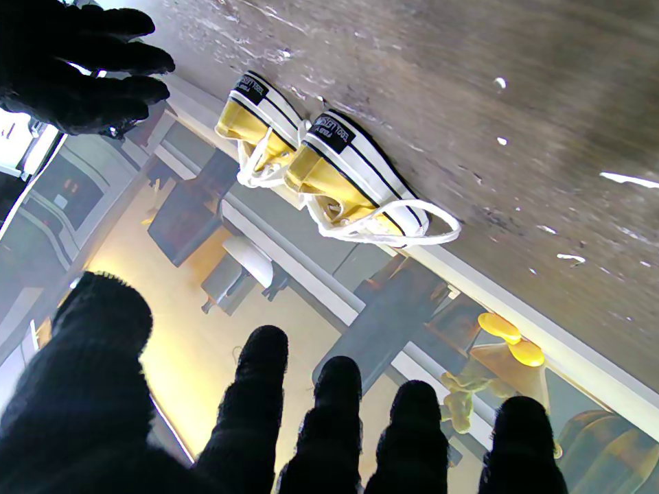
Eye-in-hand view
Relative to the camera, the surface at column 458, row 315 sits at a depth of 0.519 m.
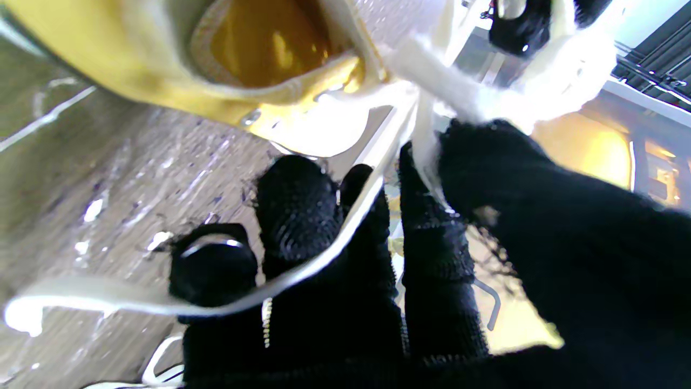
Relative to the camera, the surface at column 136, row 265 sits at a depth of 0.158 m.
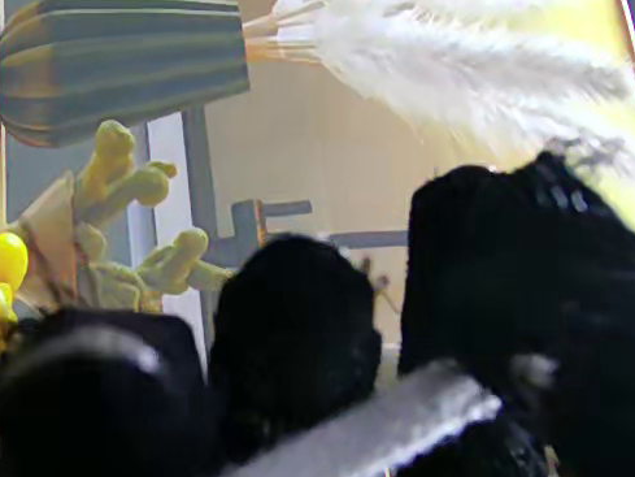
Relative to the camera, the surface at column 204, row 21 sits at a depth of 0.561 m.
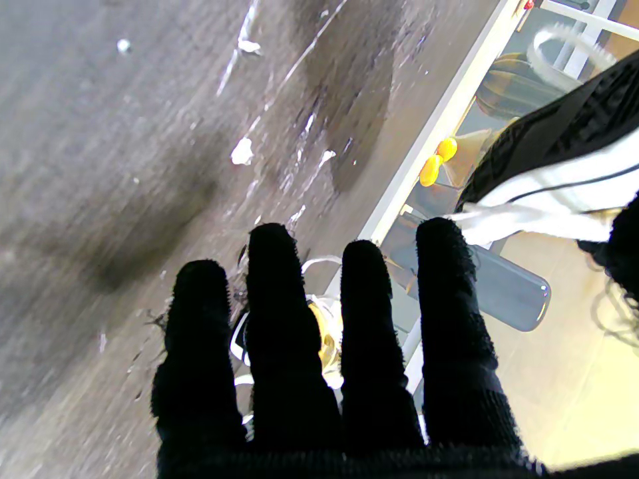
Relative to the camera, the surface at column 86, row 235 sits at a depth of 0.105 m.
